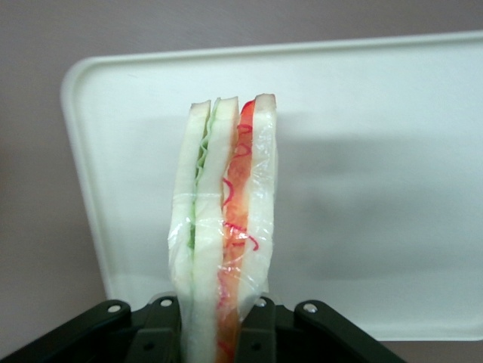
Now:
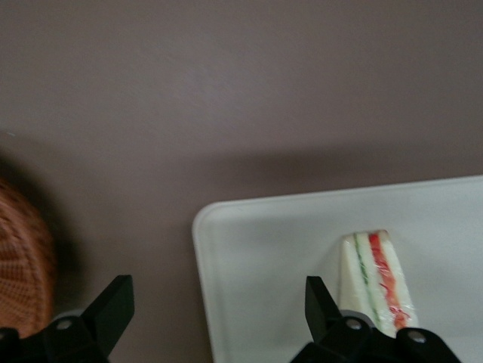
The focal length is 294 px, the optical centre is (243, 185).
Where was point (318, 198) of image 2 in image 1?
[235, 65]
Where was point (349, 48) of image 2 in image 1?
out of view
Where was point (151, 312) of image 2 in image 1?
[25, 221]
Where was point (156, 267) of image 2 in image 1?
[25, 159]
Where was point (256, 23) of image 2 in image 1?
out of view
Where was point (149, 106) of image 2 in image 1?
out of view
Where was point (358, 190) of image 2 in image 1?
[291, 56]
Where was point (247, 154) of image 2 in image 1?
out of view
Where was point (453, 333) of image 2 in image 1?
[408, 266]
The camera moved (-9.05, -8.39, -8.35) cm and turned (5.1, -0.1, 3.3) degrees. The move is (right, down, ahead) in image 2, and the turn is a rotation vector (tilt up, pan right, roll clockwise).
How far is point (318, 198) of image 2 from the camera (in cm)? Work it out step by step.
Match in image 1: (235, 65)
Lens distortion: small
With the camera's turn undone = (235, 65) rotated by (-5.1, 0.1, -3.3) degrees = (230, 95)
Parallax in y = 95 - 198 = -103 px
Pixels from centre = 95 - 185 = -90 px
Depth = (focal length * move down - pixels from centre * move ahead) / parallax = (294 * (-8.39) - (-90) * (-8.35)) / (-103) = (-2466.66 - 751.5) / (-103) = -3218.16 / (-103) = 31.2 cm
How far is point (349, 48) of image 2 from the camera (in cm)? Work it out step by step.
Match in image 1: out of view, so can't triangulate
Estimated depth: about 28.1 cm
